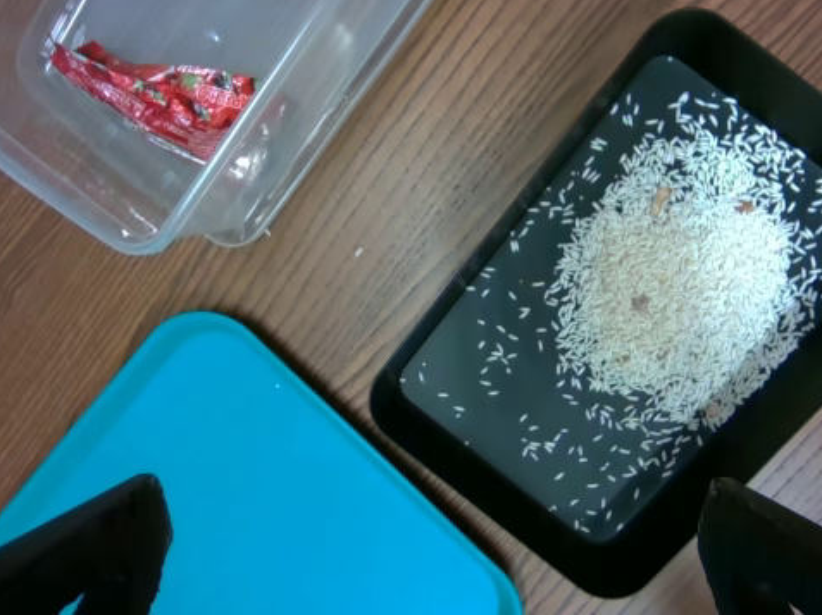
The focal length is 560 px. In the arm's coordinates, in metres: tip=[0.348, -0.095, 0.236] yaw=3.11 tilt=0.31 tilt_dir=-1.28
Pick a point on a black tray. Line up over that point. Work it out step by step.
Black tray: at (454, 367)
Where the gripper would land: (474, 305)
Offset right in the image ≈ -0.012 m
Offset up in the image ≈ -0.039 m
Image right, in the arm's axes = (cos(yaw), sin(yaw)) = (cos(3.11), sin(3.11)) = (-1.000, 0.032)
Image up, in the arm's axes = (-sin(yaw), cos(yaw)) = (-0.032, -1.000)
Move = offset right × image right + offset up × image up = -0.012 × (-1.000, 0.032) + (-0.039) × (-0.032, -1.000) = (0.013, 0.039) m
Goal = tip + move = (0.348, -0.095) + (0.013, 0.039) = (0.361, -0.056) m
Distance to move = √(0.013² + 0.039²) = 0.041 m
Lined up to begin with (within 0.02 m)? 0.041 ≥ 0.02, so no
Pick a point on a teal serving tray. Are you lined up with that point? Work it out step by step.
Teal serving tray: at (230, 478)
Where the gripper would land: (474, 305)
Offset right in the image ≈ -0.160 m
Offset up in the image ≈ -0.120 m
Image right, in the arm's axes = (cos(yaw), sin(yaw)) = (cos(3.11), sin(3.11)) = (-1.000, 0.032)
Image up, in the arm's axes = (-sin(yaw), cos(yaw)) = (-0.032, -1.000)
Move = offset right × image right + offset up × image up = -0.160 × (-1.000, 0.032) + (-0.120) × (-0.032, -1.000) = (0.164, 0.115) m
Goal = tip + move = (0.348, -0.095) + (0.164, 0.115) = (0.512, 0.020) m
Distance to move = √(0.164² + 0.115²) = 0.200 m
Lined up (within 0.02 m)? 0.200 ≥ 0.02, so no
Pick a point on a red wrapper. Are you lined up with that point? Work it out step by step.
Red wrapper: at (152, 90)
Where the gripper would land: (474, 305)
Offset right in the image ≈ -0.183 m
Offset up in the image ≈ 0.122 m
Image right, in the arm's axes = (cos(yaw), sin(yaw)) = (cos(3.11), sin(3.11)) = (-1.000, 0.032)
Image up, in the arm's axes = (-sin(yaw), cos(yaw)) = (-0.032, -1.000)
Move = offset right × image right + offset up × image up = -0.183 × (-1.000, 0.032) + 0.122 × (-0.032, -1.000) = (0.179, -0.128) m
Goal = tip + move = (0.348, -0.095) + (0.179, -0.128) = (0.527, -0.223) m
Distance to move = √(0.179² + (-0.128)²) = 0.220 m
Lined up (within 0.02 m)? 0.220 ≥ 0.02, so no
